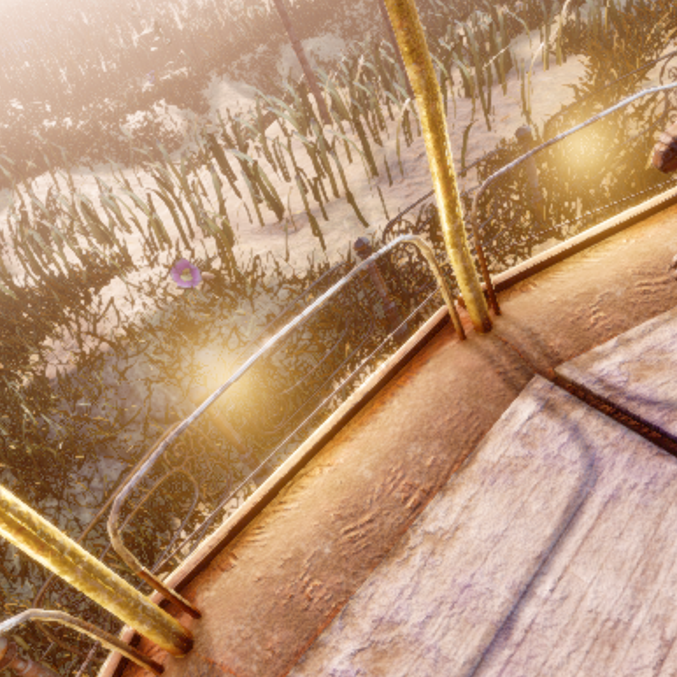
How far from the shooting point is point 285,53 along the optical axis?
725 inches

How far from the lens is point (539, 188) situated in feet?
20.9

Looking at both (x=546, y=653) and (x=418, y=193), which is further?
(x=418, y=193)

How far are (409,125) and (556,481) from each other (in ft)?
25.9

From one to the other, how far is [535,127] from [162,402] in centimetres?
652

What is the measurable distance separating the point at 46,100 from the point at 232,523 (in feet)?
88.3

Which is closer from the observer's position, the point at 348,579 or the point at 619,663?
the point at 619,663

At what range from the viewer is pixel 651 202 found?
9.37ft

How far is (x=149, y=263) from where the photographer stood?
7.82 metres

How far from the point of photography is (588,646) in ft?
4.99

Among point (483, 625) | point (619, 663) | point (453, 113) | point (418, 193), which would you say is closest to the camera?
point (619, 663)

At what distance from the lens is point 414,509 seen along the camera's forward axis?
220 centimetres

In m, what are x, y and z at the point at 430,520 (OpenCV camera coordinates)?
(0.36, 0.71, 2.08)

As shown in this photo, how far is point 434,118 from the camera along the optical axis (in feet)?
7.23

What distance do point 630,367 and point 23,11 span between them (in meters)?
55.3

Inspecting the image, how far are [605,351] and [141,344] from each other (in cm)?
559

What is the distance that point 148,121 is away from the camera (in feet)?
56.5

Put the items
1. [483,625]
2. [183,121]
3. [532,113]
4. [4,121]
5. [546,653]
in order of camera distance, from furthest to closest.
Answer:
[4,121] > [183,121] > [532,113] > [483,625] > [546,653]

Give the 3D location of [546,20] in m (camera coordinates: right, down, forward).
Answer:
(3.88, -5.77, 10.87)

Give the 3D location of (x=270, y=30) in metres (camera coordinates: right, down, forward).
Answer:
(-2.00, -9.42, 18.94)

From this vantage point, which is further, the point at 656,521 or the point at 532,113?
the point at 532,113

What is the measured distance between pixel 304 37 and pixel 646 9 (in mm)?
11714

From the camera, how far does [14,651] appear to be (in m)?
3.09
